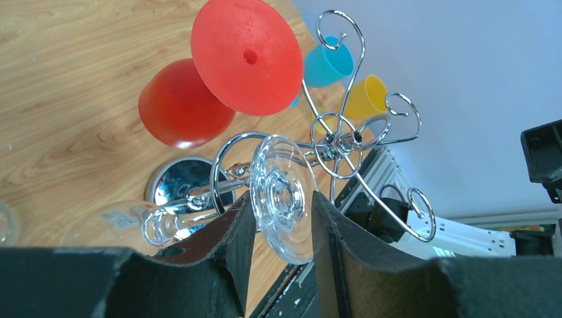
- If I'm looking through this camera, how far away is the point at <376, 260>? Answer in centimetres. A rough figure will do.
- 7cm
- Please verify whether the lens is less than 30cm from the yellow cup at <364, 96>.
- no
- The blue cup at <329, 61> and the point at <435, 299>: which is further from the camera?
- the blue cup at <329, 61>
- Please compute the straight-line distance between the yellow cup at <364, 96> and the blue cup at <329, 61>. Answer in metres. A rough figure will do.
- 0.10m
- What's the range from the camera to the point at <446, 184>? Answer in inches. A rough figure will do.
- 33in
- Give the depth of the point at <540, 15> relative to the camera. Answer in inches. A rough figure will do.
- 21in
